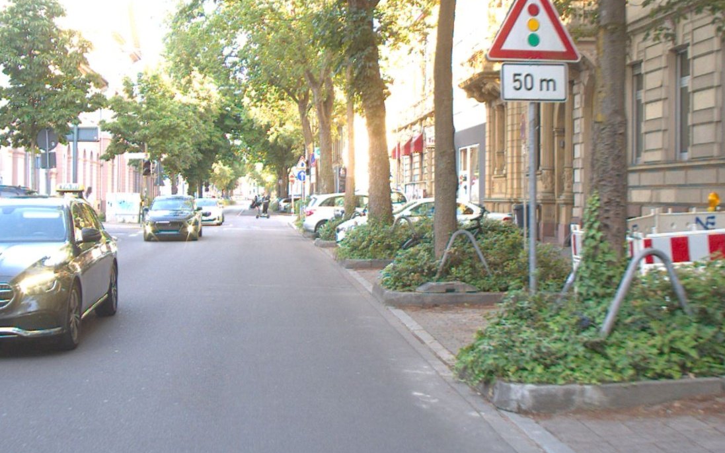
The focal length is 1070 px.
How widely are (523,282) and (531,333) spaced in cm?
731

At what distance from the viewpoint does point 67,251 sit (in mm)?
10641

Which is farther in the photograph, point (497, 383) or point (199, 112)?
point (199, 112)

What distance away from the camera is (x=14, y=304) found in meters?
9.75

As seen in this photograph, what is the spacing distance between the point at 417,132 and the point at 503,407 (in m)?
47.1

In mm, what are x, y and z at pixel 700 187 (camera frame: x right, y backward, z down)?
(6351, -20415, -710)

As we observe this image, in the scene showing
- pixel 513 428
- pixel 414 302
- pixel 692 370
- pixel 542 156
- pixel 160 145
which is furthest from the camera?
pixel 160 145

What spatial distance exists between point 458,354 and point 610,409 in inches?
117

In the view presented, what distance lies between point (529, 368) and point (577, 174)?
20063 mm

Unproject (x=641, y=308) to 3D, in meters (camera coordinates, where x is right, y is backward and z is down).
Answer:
(2.14, -8.37, 0.59)

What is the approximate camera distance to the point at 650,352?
26.1 ft

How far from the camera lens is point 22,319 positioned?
32.0 feet

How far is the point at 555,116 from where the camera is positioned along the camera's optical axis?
30.2m

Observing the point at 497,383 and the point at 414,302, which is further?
the point at 414,302

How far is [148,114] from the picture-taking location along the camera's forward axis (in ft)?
184

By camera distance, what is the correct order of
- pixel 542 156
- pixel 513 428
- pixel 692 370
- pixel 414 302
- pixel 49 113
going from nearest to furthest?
pixel 513 428, pixel 692 370, pixel 414 302, pixel 49 113, pixel 542 156

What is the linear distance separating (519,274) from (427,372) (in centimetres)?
647

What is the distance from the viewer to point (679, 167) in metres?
21.4

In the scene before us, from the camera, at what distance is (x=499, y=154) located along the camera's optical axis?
37523 millimetres

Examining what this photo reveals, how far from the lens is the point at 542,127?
30.5m

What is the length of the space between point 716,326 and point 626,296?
2.19 ft

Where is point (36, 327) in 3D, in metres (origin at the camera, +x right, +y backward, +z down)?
(-3.01, -9.77, 0.90)

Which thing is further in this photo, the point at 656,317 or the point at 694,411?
the point at 656,317
